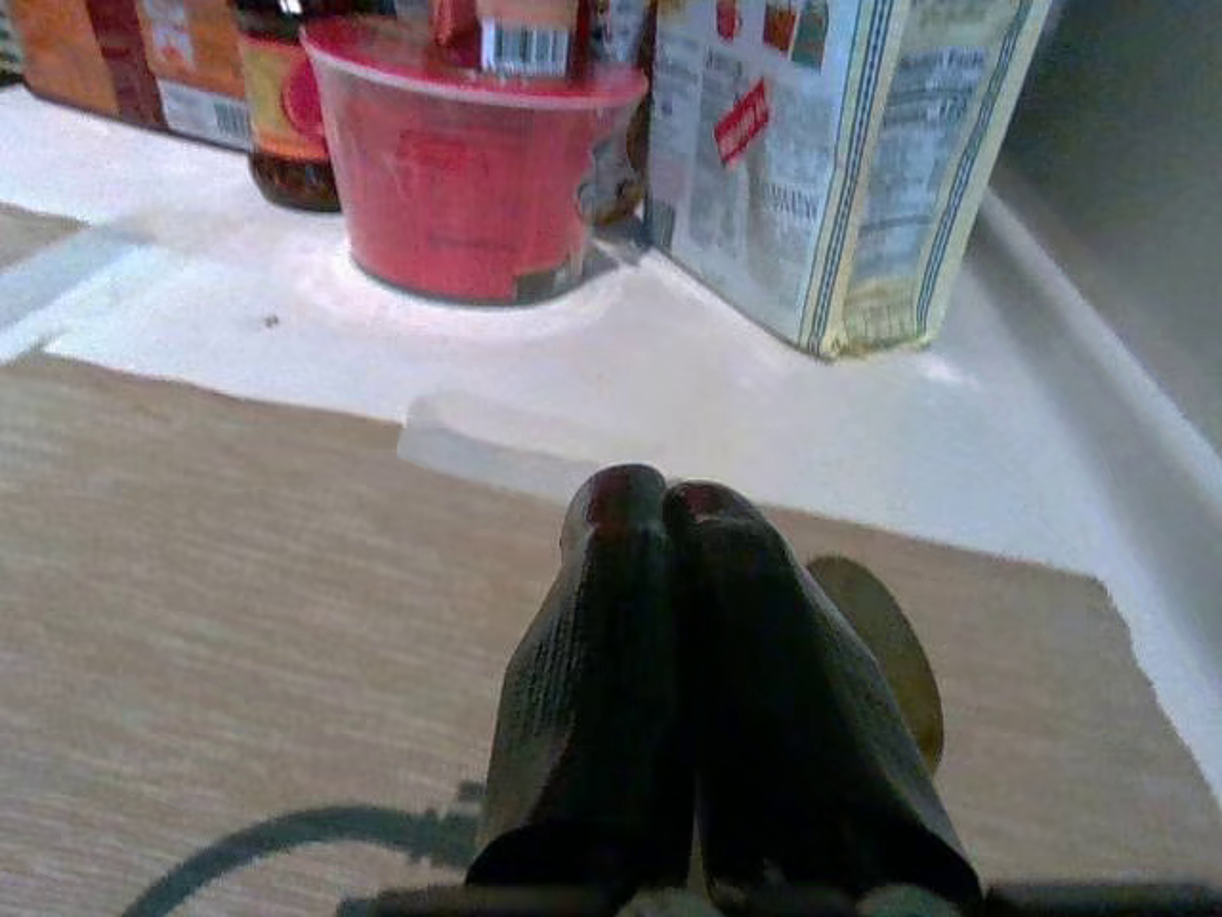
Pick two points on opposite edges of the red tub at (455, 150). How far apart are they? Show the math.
Physical size ≈ 8.3 cm
Opposite edges: (425, 294), (472, 70)
Size in pixels = sqrt((472 - 425)^2 + (294 - 70)^2) = 229 px
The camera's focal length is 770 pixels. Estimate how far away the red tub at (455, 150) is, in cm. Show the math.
Distance = focal length * physical size / size in pixels = 770 * 8.3 / 229 = 27.9 cm
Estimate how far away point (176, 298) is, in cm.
27.4
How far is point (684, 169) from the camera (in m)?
0.33
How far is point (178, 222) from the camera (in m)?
0.33
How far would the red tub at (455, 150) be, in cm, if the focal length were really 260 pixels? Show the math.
Distance = focal length * physical size / size in pixels = 260 * 8.3 / 229 = 9.4 cm
